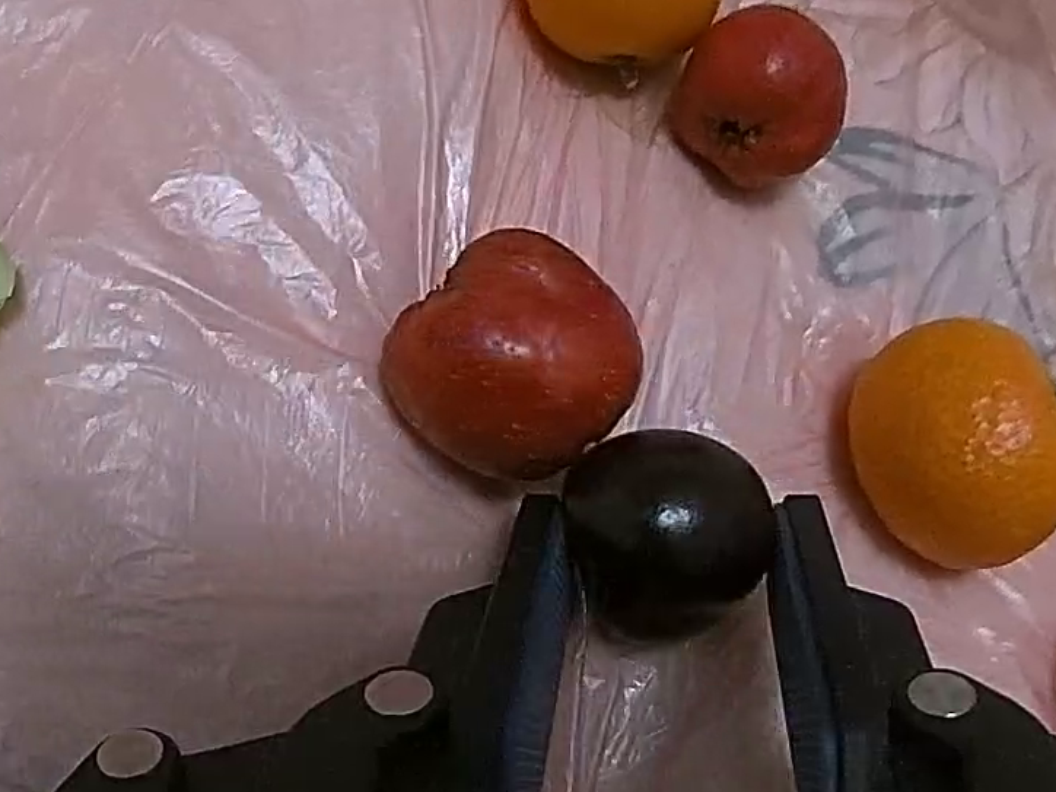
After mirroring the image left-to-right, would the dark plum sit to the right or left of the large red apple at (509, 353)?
Left.
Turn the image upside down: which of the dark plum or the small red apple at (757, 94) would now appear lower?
The small red apple.
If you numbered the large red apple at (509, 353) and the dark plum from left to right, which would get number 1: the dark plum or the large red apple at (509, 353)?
The large red apple.
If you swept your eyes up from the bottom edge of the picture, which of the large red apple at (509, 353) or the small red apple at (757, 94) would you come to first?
The large red apple.
